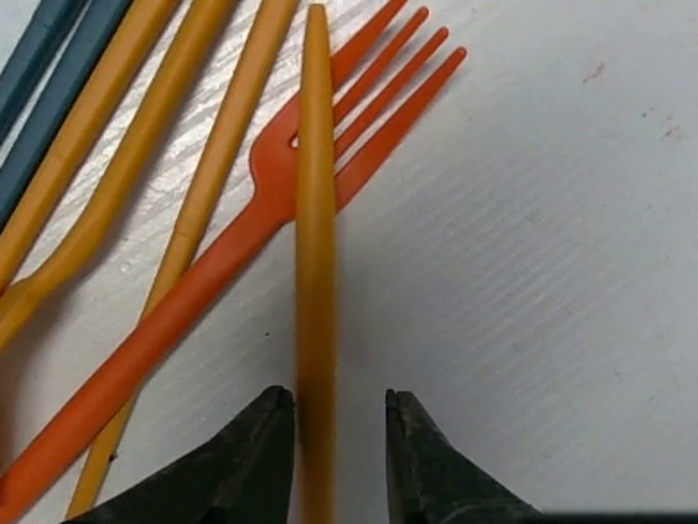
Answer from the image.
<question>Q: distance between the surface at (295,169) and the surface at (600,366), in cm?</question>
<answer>8.2 centimeters.</answer>
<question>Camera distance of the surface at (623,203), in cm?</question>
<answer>15.5 centimeters.</answer>
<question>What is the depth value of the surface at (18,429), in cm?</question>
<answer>15.2 centimeters.</answer>
